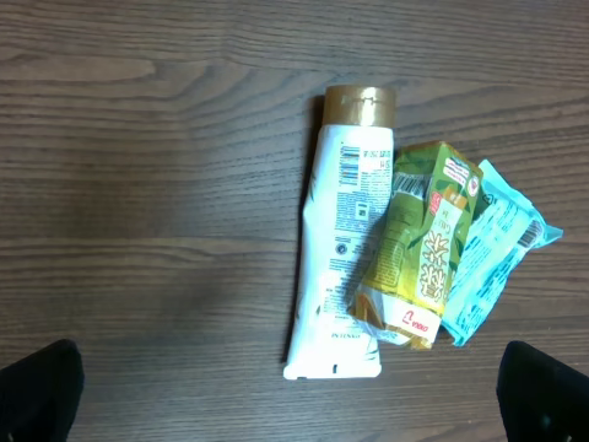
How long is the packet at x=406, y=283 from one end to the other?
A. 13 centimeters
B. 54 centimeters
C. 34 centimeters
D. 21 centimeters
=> A.
